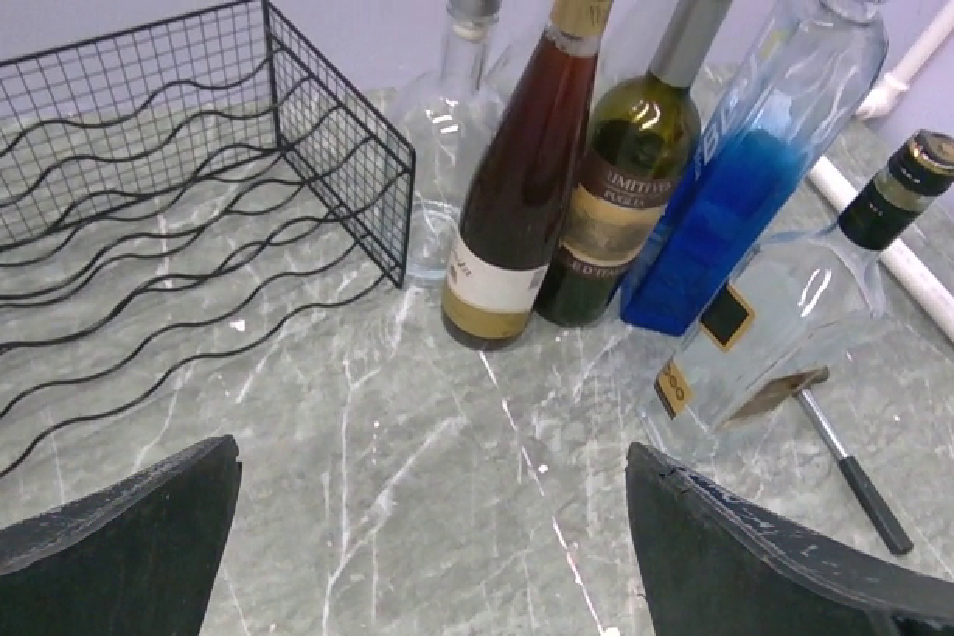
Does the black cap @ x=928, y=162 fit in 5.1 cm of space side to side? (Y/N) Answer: Y.
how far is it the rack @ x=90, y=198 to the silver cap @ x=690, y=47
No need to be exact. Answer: ~48 cm.
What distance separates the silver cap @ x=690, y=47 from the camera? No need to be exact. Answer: ~38 cm.
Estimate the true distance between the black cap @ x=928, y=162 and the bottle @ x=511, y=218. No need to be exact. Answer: ~22 cm.
